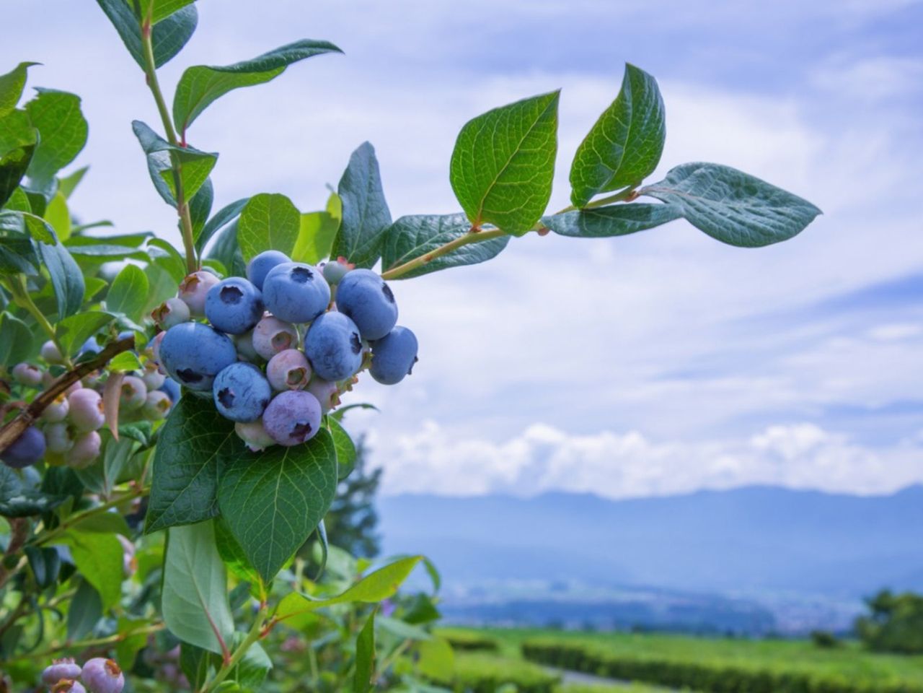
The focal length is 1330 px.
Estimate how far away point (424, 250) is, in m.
0.33
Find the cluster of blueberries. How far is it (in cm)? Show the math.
Position in the image: (282, 343)
Edges: (154, 352), (412, 333)
Apparent size = √((412 - 154)² + (352 - 333)²) = 259 px
Real size ≈ 5.6 cm
Depth = focal length · real size / apparent size = 1330 · 5.6 / 259 = 28.8 cm
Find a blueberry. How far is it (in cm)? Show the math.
Position in the image: (196, 354)
Edges: (160, 350), (236, 359)
Apparent size = √((236 - 160)² + (359 - 350)²) = 77 px
Real size ≈ 1.6 cm
Depth = focal length · real size / apparent size = 1330 · 1.6 / 77 = 27.6 cm
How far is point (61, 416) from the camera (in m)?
0.38
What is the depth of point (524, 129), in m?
0.30
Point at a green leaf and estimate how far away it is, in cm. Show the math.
Position in the image: (734, 205)
Edges: (643, 188), (807, 224)
Apparent size = √((807 - 643)² + (224 - 188)²) = 168 px
Real size ≈ 3.9 cm
Depth = focal length · real size / apparent size = 1330 · 3.9 / 168 = 30.9 cm
